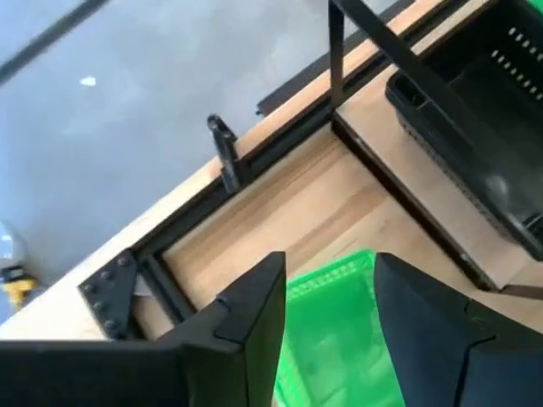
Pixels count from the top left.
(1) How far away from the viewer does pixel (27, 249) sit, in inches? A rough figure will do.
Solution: 60 in.
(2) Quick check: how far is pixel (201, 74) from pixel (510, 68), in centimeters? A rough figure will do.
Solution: 136 cm.
